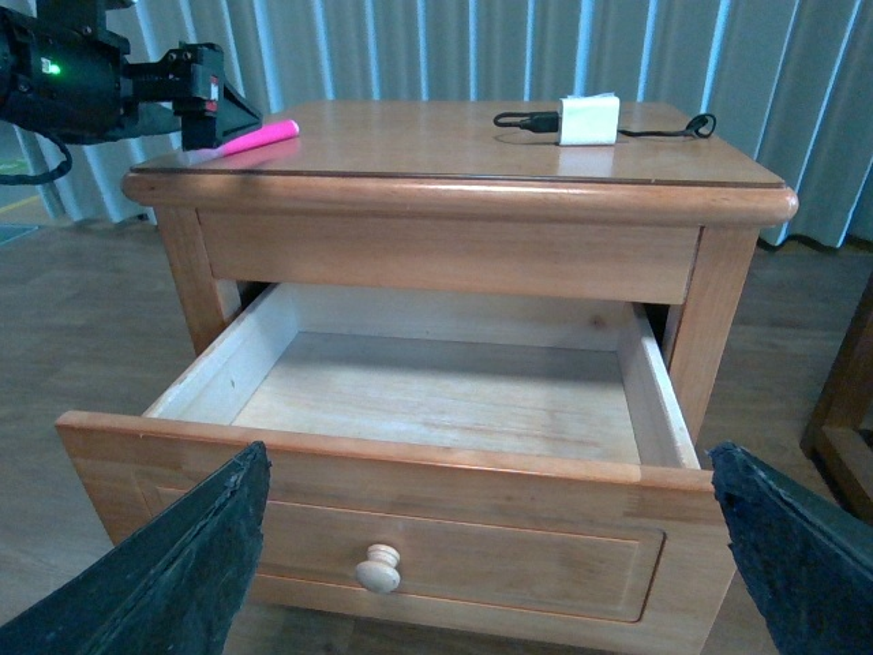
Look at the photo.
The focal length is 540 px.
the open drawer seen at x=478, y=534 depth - 28.9 cm
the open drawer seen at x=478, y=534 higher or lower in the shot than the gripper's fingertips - lower
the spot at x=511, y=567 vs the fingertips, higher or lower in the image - lower
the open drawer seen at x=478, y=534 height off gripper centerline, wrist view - down: 16.7 cm
